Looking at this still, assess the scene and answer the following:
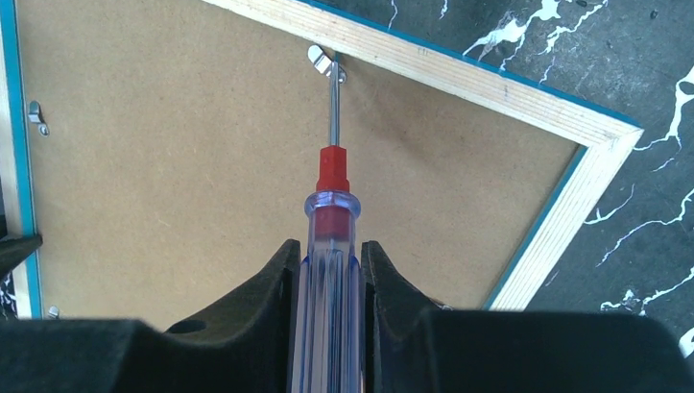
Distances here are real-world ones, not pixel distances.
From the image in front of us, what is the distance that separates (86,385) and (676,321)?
26.3cm

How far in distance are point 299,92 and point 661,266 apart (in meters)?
0.198

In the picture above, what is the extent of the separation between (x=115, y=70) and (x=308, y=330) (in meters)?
0.197

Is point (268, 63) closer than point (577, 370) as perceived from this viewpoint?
No

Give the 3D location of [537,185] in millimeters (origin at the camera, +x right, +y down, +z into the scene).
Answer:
(89, -5, 193)

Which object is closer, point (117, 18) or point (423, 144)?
point (423, 144)

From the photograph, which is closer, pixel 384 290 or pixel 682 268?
pixel 384 290

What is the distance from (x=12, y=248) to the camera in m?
0.288

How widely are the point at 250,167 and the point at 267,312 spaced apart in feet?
0.527

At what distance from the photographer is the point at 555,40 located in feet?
0.576

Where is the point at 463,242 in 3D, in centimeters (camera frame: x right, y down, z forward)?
(6.0, 2.4, 21.5)

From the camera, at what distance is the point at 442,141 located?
197 millimetres

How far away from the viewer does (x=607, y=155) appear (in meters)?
0.170

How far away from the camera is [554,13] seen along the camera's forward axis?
172mm

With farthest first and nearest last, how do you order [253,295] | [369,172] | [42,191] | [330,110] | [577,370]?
[42,191] > [369,172] > [330,110] > [253,295] > [577,370]

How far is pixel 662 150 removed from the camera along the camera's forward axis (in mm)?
180

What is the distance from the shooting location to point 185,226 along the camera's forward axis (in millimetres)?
264

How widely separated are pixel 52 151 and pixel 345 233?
23.8 centimetres

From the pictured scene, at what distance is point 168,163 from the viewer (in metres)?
0.249

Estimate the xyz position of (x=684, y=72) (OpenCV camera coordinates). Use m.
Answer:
(0.138, -0.051, 0.167)

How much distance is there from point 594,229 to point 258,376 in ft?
0.626

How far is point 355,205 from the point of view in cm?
15.0

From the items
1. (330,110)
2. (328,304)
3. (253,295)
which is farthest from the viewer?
(330,110)
